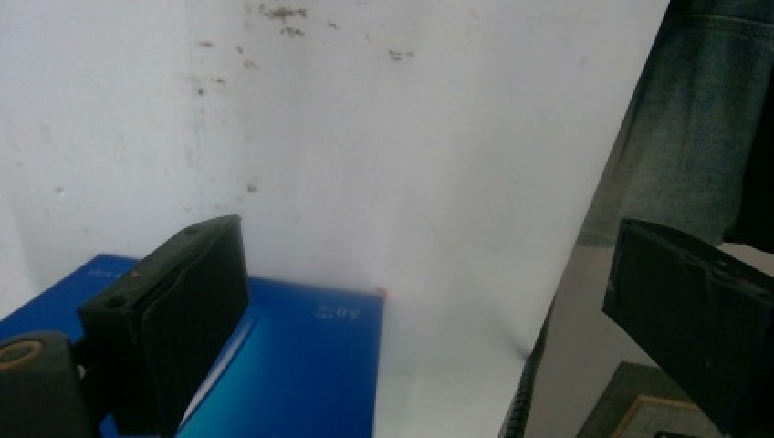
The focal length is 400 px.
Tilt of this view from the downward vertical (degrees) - 25°
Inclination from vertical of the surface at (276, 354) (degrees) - 0°
